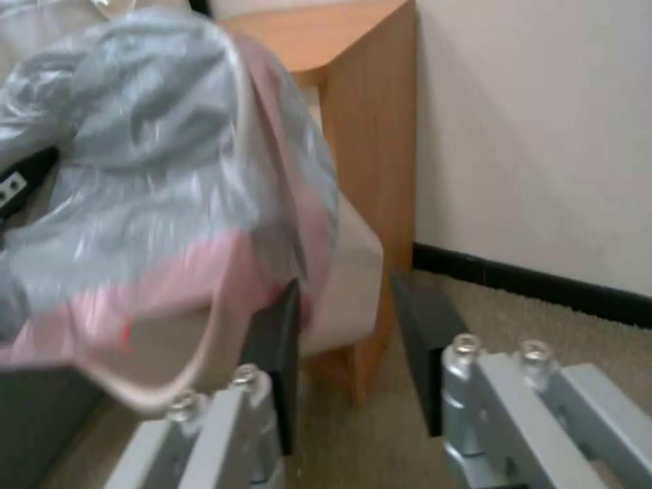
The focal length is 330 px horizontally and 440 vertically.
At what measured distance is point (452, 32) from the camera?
55.0 centimetres

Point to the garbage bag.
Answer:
(171, 204)

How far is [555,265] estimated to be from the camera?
0.635 meters

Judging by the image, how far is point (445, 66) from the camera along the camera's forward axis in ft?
1.900

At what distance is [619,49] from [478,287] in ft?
1.281

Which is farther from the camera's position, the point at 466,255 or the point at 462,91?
the point at 466,255

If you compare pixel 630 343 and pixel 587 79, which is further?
pixel 630 343

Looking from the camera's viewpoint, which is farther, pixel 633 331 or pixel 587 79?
pixel 633 331

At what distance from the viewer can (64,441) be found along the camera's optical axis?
2.017ft

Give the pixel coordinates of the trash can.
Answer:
[352, 272]

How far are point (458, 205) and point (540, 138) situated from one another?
0.172m

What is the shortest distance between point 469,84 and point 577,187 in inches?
8.91

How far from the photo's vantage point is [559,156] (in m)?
0.551

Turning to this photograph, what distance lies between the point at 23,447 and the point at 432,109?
85.4 centimetres

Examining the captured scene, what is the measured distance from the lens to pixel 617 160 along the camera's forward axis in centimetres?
51.5

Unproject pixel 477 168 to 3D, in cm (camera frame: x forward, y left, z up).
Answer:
(62.9, -28.8, 11.2)

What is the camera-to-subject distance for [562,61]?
0.496 m

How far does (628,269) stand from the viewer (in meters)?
0.573

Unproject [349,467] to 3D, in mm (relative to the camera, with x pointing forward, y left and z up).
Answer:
(542, -37, -274)
